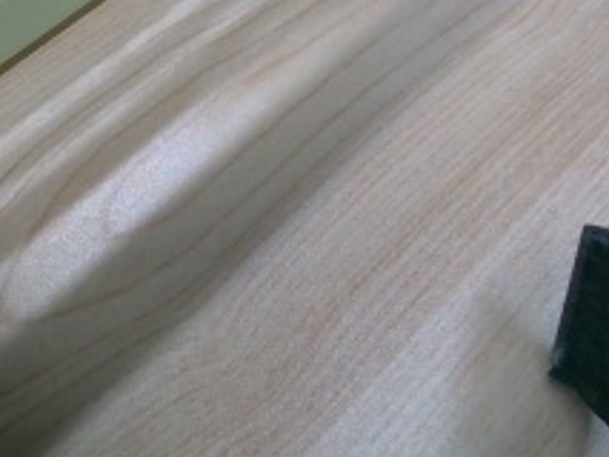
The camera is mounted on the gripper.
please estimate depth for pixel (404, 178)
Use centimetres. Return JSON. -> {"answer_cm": 11.4}
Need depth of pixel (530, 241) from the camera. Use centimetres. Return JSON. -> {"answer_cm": 11.2}
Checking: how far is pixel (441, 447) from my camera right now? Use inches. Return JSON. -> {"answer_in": 3.7}
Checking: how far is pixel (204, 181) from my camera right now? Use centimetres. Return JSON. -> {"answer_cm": 10.7}
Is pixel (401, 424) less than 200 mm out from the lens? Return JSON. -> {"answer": true}
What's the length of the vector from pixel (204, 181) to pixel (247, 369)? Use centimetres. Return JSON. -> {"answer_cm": 3.4}
